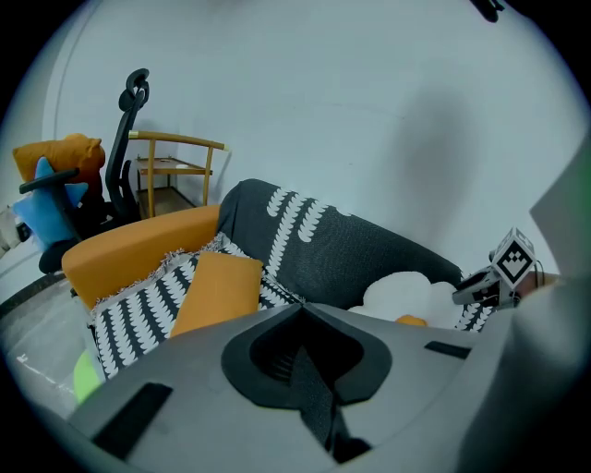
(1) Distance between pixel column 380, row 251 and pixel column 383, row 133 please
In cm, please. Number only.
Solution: 29.8
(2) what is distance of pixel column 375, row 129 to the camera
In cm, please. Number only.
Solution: 27.9
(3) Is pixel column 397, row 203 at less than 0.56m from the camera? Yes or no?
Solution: Yes.
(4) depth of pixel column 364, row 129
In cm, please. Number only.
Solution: 29.3
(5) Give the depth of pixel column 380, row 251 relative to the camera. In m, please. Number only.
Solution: 0.305
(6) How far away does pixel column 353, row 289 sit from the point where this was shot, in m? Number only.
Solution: 0.328
